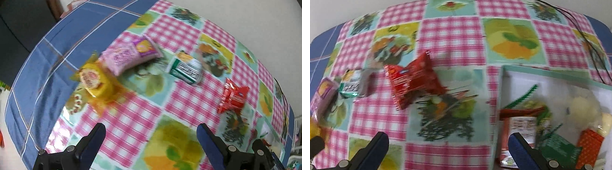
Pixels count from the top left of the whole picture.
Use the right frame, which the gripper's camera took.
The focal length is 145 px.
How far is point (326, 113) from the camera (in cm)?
24.2
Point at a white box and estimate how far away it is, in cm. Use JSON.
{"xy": [512, 80], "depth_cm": 21.2}
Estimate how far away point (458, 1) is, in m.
0.302
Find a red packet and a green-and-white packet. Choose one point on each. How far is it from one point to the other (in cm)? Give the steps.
Red packet: at (414, 77), depth ≈ 19.0 cm
Green-and-white packet: at (355, 85), depth ≈ 22.5 cm
Gap across the image ≈ 12.2 cm
Depth gap = 22.5 − 19.0 = 3.5 cm
Distance = √(gap across the image² + depth gap²) = √(12.2² + 3.5²) = 12.7 cm
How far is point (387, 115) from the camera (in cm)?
22.2
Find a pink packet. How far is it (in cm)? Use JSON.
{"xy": [324, 94], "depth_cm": 22.6}
